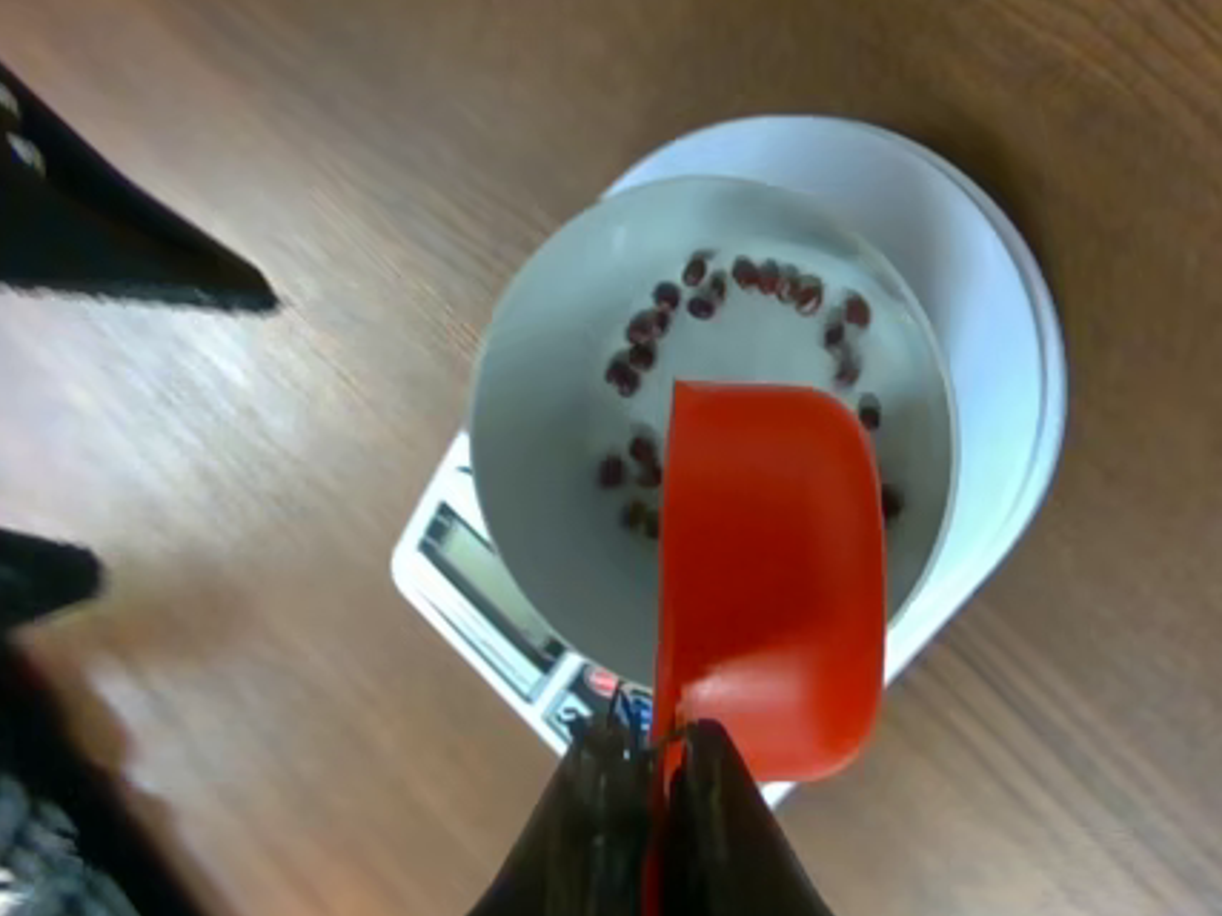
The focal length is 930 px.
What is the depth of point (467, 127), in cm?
32.9
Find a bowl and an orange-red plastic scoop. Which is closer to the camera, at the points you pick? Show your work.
Bowl: pixel (556, 422), depth ≈ 25.8 cm
Orange-red plastic scoop: pixel (774, 528), depth ≈ 11.5 cm
Compare the depths: 11.5 < 25.8
Closer to the camera: orange-red plastic scoop
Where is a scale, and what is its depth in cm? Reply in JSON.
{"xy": [900, 196], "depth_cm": 23.4}
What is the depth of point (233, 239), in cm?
37.9
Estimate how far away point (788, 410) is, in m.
0.121
